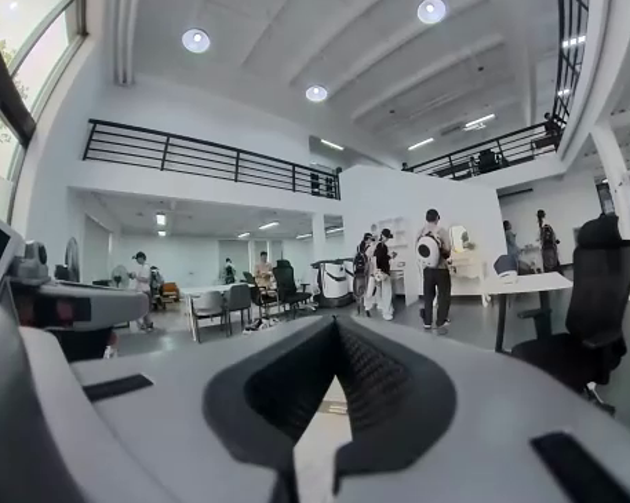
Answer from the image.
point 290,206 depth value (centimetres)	479
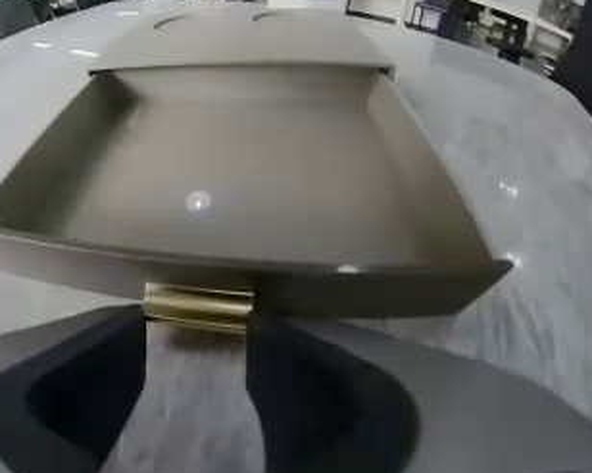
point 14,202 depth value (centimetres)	10
